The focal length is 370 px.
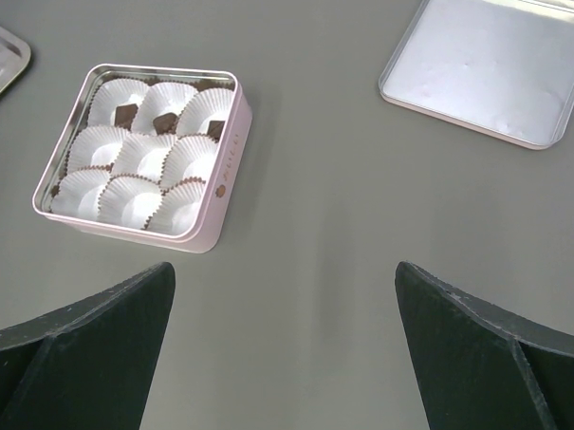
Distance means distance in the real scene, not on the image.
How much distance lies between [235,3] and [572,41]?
1.295 ft

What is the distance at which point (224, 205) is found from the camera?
38.1 cm

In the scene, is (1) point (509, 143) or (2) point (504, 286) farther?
(1) point (509, 143)

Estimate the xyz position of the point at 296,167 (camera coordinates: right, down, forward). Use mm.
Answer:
(10, -50, 391)

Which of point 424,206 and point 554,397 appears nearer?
point 554,397

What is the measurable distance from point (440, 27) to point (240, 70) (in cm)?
23.6

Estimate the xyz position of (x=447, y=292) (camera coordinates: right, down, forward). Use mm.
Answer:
(46, 22, 106)

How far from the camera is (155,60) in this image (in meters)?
0.48

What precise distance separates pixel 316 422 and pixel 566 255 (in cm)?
25.9

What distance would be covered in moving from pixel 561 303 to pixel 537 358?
1.008ft

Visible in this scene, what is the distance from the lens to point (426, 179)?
14.23 inches

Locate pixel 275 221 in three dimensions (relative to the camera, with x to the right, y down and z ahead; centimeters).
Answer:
(-1.1, 0.7, 37.5)

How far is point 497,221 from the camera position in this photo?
13.21 inches

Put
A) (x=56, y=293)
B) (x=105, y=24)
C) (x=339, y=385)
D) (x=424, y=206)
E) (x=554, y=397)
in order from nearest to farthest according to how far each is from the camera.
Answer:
(x=554, y=397)
(x=339, y=385)
(x=424, y=206)
(x=56, y=293)
(x=105, y=24)

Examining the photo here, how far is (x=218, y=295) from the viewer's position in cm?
35.9

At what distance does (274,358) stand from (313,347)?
0.119 feet

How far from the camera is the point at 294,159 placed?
0.40 m

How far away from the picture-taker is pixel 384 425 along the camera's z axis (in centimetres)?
29.7

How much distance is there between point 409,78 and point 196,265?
300mm

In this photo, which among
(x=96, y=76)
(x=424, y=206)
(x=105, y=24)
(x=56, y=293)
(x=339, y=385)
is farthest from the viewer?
(x=105, y=24)

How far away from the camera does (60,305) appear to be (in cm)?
38.6

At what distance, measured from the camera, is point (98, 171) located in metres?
0.40

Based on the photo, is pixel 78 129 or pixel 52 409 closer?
pixel 52 409
